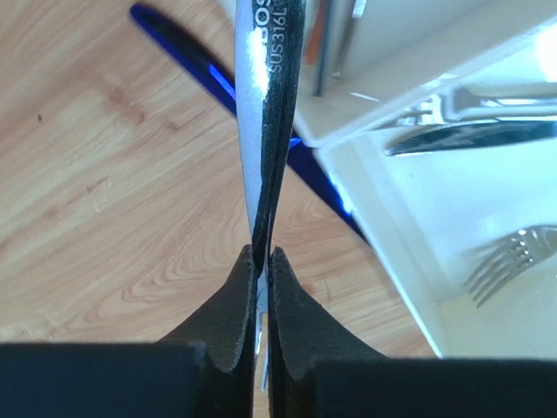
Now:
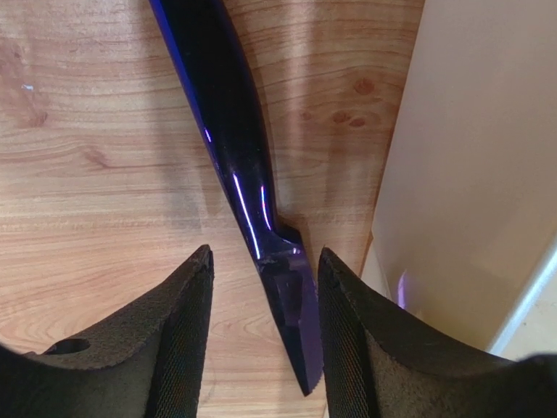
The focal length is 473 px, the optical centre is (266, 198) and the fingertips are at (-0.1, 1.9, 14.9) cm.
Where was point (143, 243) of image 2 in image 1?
[216, 168]
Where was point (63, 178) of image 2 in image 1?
[164, 145]
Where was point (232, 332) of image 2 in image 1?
[303, 220]
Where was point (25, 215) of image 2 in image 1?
[158, 175]
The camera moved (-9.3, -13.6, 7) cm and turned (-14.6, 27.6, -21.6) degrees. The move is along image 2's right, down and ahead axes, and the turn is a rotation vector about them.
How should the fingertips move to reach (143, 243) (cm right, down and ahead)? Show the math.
In image 1: (216, 168)
Lens distortion: small
Corrected for the turn = (216, 168) rotated by (14.6, -27.6, 21.6) degrees = (-9, -47)
Disparity in y = -47 - 243 = -290 px
Pixels from centre = -47 - 198 = -245 px
Depth = (focal length * move down - pixels from centre * move ahead) / disparity = (473 * (-13.6) - (-245) * 7) / (-290) = (-6432.8 - (-1715)) / (-290) = -4717.8 / (-290) = 16.3 cm
Right of the camera = (x - centre x) * depth / focal length = (143 - 266) * 16.3 / 473 = -4.2 cm
Down from the camera = (y - centre y) * depth / focal length = (243 - 198) * 16.3 / 473 = 1.6 cm
Offset = (right, down, depth) - fingertips = (-4.2, 1.6, 16.3) - (-0.1, 1.9, 14.9) = (-4.1, -0.3, 1.4) cm
Between the fingers? maybe
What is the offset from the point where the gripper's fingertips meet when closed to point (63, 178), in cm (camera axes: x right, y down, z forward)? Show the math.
In image 1: (164, 145)
Lens distortion: small
Corrected for the turn = (164, 145) rotated by (14.6, -27.6, 21.6) degrees = (-77, -116)
Disparity in y = -116 - 178 = -294 px
Pixels from centre = -116 - 198 = -314 px
Depth = (focal length * move down - pixels from centre * move ahead) / disparity = (473 * (-13.6) - (-314) * 7) / (-294) = (-6432.8 - (-2198)) / (-294) = -4234.8 / (-294) = 14.4 cm
Right of the camera = (x - centre x) * depth / focal length = (63 - 266) * 14.4 / 473 = -6.2 cm
Down from the camera = (y - centre y) * depth / focal length = (178 - 198) * 14.4 / 473 = -0.6 cm
Offset = (right, down, depth) - fingertips = (-6.2, -0.6, 14.4) - (-0.1, 1.9, 14.9) = (-6.1, -2.5, -0.5) cm
Between the fingers? no
